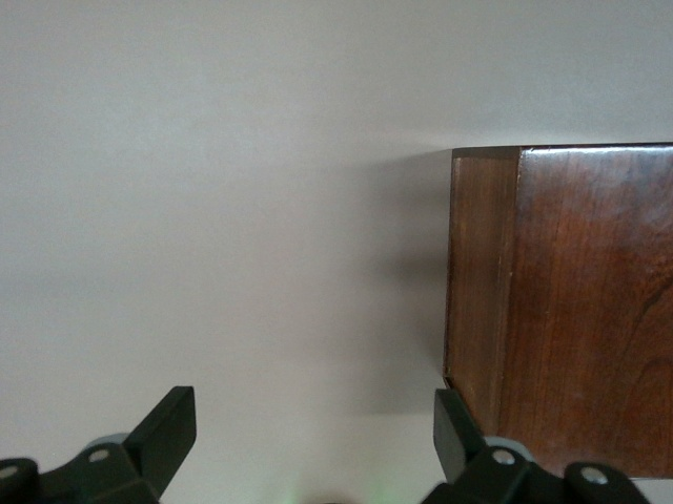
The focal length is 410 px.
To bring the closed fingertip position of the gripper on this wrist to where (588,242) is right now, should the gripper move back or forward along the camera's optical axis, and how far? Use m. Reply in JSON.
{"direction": "forward", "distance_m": 0.199}

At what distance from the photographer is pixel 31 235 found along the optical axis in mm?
576

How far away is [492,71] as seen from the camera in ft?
1.727

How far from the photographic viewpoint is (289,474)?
67.5 centimetres

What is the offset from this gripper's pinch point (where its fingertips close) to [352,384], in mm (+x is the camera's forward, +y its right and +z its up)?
(470, 31, -138)

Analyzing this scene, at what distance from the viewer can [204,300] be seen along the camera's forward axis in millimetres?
601

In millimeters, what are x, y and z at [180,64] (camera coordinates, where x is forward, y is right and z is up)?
(524, -206, 249)

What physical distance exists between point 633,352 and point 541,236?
0.155 meters

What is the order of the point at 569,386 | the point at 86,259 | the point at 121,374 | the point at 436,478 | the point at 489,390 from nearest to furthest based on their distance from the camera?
1. the point at 569,386
2. the point at 489,390
3. the point at 86,259
4. the point at 121,374
5. the point at 436,478

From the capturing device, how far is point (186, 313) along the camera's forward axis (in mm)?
605

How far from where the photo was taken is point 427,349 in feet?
2.032

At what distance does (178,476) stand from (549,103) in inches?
31.61

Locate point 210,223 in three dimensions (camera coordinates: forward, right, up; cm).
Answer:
(57.3, -18.2, 4.7)

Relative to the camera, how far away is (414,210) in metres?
0.569

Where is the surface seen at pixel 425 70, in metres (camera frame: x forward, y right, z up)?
(0.526, 0.111, 0.241)

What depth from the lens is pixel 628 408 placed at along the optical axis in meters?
0.406

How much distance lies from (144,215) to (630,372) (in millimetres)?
610

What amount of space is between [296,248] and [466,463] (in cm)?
48.2

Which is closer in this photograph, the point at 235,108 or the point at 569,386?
the point at 569,386

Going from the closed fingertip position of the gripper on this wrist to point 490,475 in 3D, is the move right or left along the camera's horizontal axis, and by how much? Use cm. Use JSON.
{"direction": "right", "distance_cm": 4.7}

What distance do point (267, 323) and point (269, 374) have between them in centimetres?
8.4

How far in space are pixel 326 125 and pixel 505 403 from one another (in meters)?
0.395

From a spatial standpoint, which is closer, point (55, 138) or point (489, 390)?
point (489, 390)

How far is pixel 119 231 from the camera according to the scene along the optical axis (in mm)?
576

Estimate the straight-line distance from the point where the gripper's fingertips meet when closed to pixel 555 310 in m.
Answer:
0.302

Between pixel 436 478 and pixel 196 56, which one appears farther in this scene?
pixel 436 478

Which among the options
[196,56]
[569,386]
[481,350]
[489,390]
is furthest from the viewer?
[196,56]
